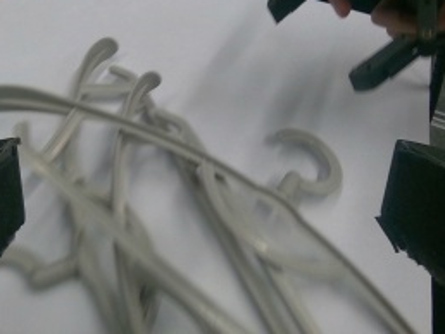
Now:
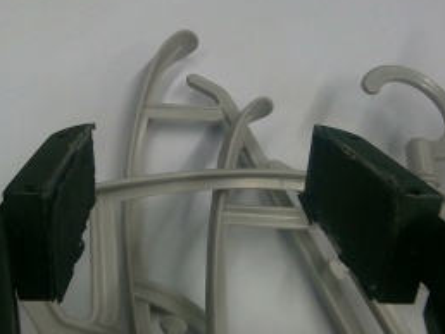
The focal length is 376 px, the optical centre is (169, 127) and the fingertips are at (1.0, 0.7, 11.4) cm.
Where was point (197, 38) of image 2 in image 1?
[117, 43]
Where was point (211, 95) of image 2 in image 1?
[124, 77]
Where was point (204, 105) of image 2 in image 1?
[120, 83]
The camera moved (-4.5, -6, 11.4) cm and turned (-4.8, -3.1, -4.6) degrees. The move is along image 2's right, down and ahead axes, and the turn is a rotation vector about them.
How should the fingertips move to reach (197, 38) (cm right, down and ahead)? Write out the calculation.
In image 1: (117, 43)
Lens distortion: small
Without the rotation = (117, 43) rotated by (4.8, 3.1, 4.6) degrees = (145, 7)
Parallax in x = 145 - 197 = -52 px
Pixels from centre = 145 - 169 = -24 px
Depth = (focal length · move right - pixels from centre · move ahead) / parallax = (376 · (-4.5) - (-24) · 11.4) / (-52) = (-1692 - (-273.6)) / (-52) = -1418.4 / (-52) = 27.3 cm
Right of the camera = (x - centre x) · depth / focal length = (197 - 169) · 27.3 / 376 = 2.0 cm
Down from the camera = (y - centre y) · depth / focal length = (38 - 127) · 27.3 / 376 = -6.5 cm
From the fingertips = (right, down, depth) - fingertips = (2.0, -6.5, 27.3) - (1.0, 0.7, 11.4) = (1.0, -7.2, 15.9) cm
Between the fingers? no
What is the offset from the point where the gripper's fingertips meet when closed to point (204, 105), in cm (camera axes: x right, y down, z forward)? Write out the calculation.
In image 1: (120, 83)
Lens distortion: small
Without the rotation = (120, 83) rotated by (4.8, 3.1, 4.6) degrees = (145, 48)
Parallax in x = 145 - 204 = -59 px
Pixels from centre = 145 - 169 = -24 px
Depth = (focal length · move right - pixels from centre · move ahead) / parallax = (376 · (-4.5) - (-24) · 11.4) / (-59) = (-1692 - (-273.6)) / (-59) = -1418.4 / (-59) = 24.0 cm
Right of the camera = (x - centre x) · depth / focal length = (204 - 169) · 24.0 / 376 = 2.2 cm
Down from the camera = (y - centre y) · depth / focal length = (105 - 127) · 24.0 / 376 = -1.4 cm
From the fingertips = (right, down, depth) - fingertips = (2.2, -1.4, 24.0) - (1.0, 0.7, 11.4) = (1.2, -2.1, 12.6) cm
Between the fingers? no
